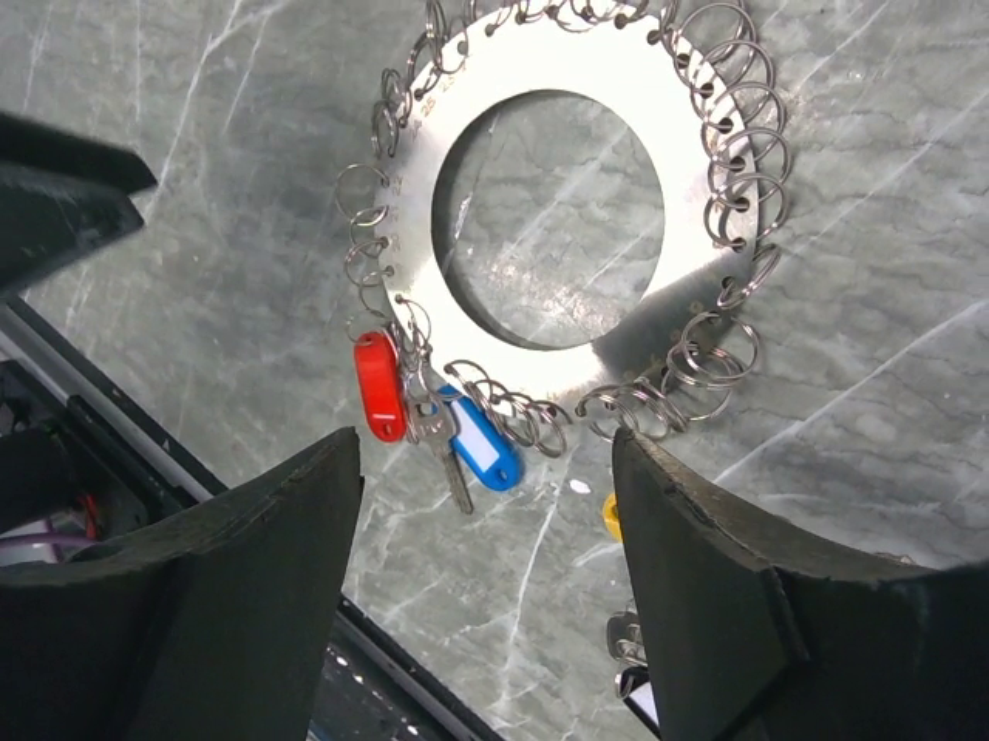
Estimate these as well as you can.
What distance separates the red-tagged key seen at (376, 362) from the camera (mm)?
roughly 254 mm

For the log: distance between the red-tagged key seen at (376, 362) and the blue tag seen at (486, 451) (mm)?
roughly 61 mm

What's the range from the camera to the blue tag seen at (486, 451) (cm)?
roughly 23.7 cm

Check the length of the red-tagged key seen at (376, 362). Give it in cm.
roughly 4.8 cm

